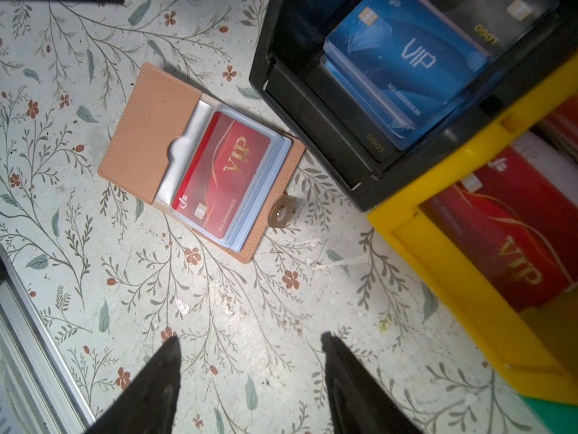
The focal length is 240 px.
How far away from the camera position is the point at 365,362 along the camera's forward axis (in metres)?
0.192

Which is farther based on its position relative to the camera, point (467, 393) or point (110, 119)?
point (110, 119)

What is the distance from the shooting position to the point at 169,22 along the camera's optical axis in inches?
8.46

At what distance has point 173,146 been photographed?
0.661 ft

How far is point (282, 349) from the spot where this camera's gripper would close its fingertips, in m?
0.115

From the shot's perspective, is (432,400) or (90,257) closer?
(432,400)

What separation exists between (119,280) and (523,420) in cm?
32.2

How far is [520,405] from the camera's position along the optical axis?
182 mm

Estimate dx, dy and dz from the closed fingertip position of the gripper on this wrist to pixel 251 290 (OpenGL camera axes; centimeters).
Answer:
(-2.0, -0.9, -10.7)

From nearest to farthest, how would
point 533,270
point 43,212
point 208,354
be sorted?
point 533,270
point 208,354
point 43,212

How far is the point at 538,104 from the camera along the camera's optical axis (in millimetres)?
110

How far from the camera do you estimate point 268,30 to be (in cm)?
14.4

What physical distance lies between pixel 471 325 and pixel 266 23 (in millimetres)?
199

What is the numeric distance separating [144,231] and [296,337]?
16.2 cm

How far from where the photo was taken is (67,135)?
0.740 ft

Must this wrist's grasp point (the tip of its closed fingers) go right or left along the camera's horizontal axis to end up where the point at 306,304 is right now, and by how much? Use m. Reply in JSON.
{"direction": "right", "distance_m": 0.025}

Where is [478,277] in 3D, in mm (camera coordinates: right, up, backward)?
(98, -29, -143)

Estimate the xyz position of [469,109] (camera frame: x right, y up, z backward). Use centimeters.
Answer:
(7.5, 4.2, -11.3)

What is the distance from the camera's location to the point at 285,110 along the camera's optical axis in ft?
0.551

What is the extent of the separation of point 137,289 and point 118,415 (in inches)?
7.24

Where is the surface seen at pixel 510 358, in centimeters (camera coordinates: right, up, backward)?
(11.5, -6.9, -14.7)

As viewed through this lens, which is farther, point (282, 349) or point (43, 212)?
point (43, 212)

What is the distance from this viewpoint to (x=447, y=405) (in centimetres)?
18.6

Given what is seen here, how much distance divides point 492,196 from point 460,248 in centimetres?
3.6

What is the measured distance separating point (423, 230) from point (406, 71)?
0.101 meters

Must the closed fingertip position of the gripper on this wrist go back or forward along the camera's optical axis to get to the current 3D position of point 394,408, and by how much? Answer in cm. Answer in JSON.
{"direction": "back", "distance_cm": 3.0}

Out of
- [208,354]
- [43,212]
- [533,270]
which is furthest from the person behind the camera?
[43,212]
